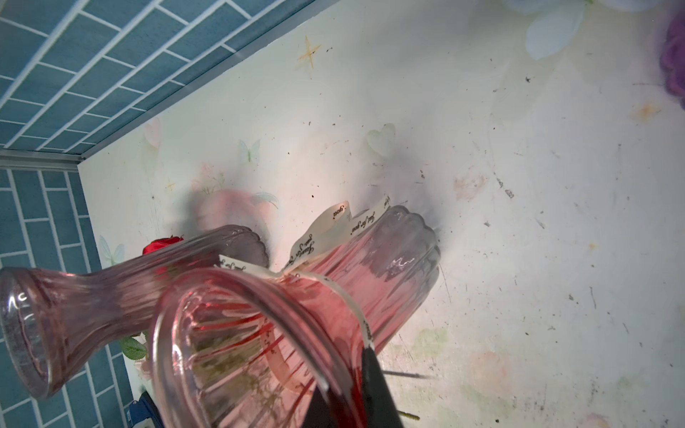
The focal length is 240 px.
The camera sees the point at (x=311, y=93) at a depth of 29.6cm.
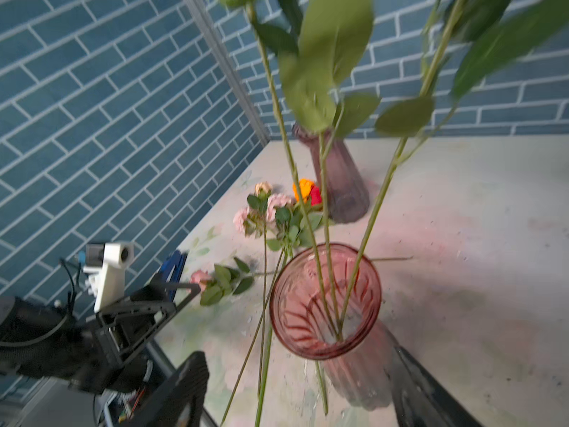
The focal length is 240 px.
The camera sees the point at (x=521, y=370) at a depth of 26.6cm.
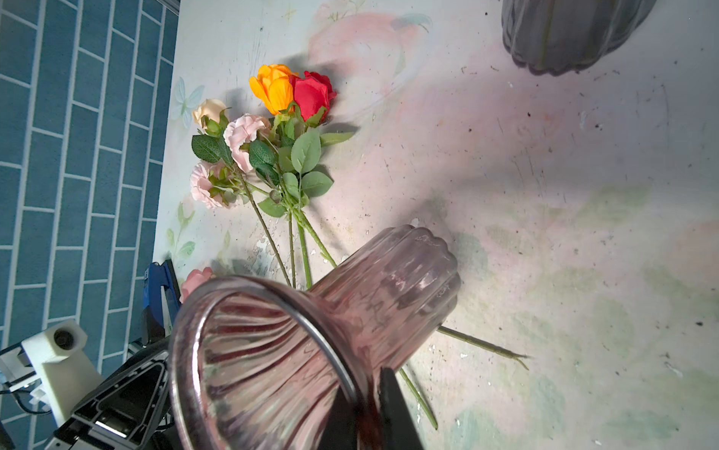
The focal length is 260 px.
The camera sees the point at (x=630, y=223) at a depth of 20.4cm.
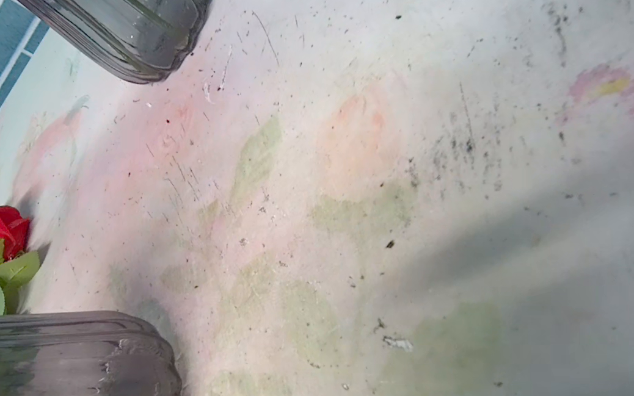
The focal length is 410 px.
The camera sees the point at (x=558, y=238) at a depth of 13.8cm.
